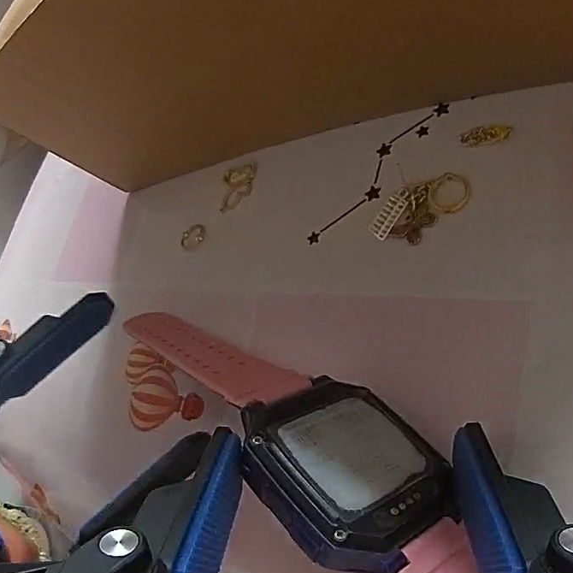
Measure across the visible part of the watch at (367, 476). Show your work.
True span ≈ 3.9 cm
Edges: (301, 549), (412, 428)
Span in pixels = √((412 − 301)² + (549 − 428)²) = 164 px
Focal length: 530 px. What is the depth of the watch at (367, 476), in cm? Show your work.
Depth = focal length × true span ÷ span in pixels = 530 × 3.9 ÷ 164 = 12.6 cm
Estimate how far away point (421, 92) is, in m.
0.230
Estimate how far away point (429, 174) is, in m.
0.230
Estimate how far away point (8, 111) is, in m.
0.262
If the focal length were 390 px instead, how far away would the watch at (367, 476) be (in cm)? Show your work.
Depth = focal length × true span ÷ span in pixels = 390 × 3.9 ÷ 164 = 9.3 cm
